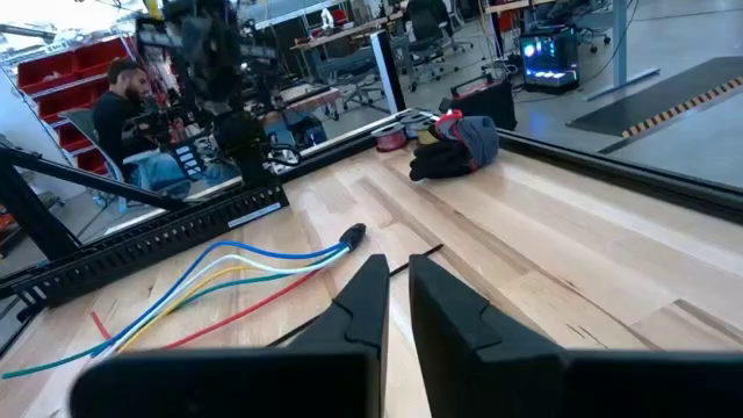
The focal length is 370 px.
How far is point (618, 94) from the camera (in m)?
3.184
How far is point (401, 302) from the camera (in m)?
0.332
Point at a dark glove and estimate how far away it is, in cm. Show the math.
Pixel: (442, 161)
Edge pixels: (410, 162), (471, 157)
Apparent size = sqrt((471 - 410)^2 + (162 - 157)^2) = 61 px
Real size: about 8.4 cm
Depth = focal length * real size / apparent size = 370 * 8.4 / 61 = 51.0 cm
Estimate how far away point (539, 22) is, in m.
3.933
